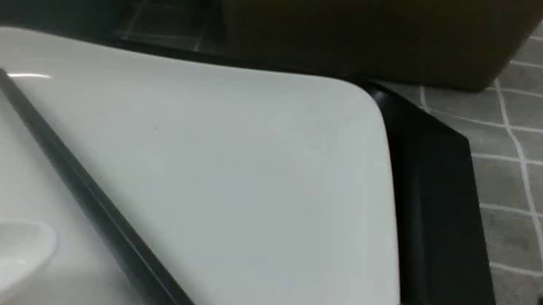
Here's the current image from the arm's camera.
I'm trying to figure out if pixel (450, 46) or pixel (407, 297) is closer to the camera. Which? pixel (407, 297)
distance from camera to pixel (528, 107) in mm? Digits only. 390
From this vantage point, how far off is pixel (237, 234) in mm? Digits only. 283
Distance from camera to pixel (502, 149): does it exceed 800 millimeters? No.
From pixel (502, 149), how far is pixel (539, 154) in mm? Digits only. 19
